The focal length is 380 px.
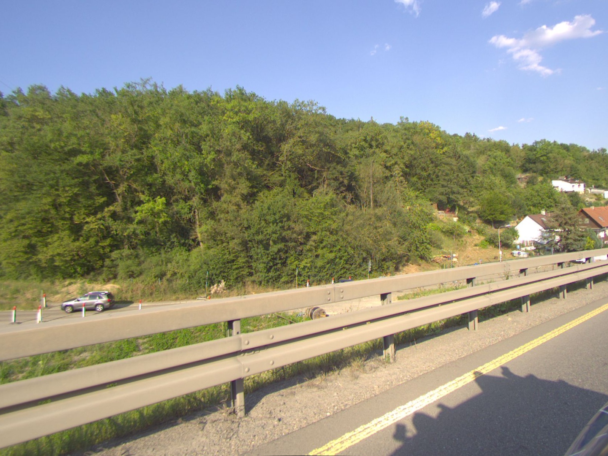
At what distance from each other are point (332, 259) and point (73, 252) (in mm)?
29548

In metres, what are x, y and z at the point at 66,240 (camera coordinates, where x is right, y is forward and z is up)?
(-25.99, 41.72, -1.32)

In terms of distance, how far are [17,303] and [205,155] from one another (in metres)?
25.0

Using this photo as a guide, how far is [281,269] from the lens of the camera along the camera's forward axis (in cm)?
4695

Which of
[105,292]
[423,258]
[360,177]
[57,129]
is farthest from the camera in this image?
[360,177]

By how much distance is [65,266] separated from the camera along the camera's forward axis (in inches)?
1821

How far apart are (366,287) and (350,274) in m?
2.73

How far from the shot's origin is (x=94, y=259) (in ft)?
146

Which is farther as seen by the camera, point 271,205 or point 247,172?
point 247,172

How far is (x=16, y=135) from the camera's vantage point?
45806 millimetres

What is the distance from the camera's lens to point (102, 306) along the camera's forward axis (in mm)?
37157

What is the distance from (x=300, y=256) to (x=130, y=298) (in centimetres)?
1981

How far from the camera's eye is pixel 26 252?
49.4 m

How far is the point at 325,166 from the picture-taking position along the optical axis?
6293cm

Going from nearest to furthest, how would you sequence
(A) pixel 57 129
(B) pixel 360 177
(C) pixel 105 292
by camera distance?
1. (C) pixel 105 292
2. (A) pixel 57 129
3. (B) pixel 360 177

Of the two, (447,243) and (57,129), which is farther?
(447,243)

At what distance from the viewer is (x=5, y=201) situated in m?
44.1

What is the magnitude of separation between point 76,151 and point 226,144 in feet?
58.5

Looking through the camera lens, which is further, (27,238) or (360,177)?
(360,177)

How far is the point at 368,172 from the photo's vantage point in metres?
67.4

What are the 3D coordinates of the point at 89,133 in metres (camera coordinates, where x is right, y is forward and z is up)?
(-24.26, 42.99, 10.31)

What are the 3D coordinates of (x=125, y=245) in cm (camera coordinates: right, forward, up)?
(-2317, 4958, -217)

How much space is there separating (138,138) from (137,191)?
317 inches
